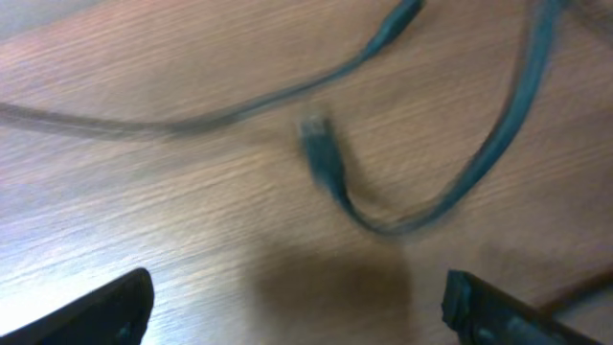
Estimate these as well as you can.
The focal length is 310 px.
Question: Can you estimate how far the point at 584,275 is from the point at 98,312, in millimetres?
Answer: 159 mm

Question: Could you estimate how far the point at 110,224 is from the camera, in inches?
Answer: 5.6 in

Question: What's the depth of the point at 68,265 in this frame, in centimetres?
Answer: 13.7 cm

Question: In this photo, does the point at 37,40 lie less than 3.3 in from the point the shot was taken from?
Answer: nope

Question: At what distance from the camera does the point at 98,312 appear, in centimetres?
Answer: 6.9 cm

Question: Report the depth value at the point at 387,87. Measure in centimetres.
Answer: 15.4 cm

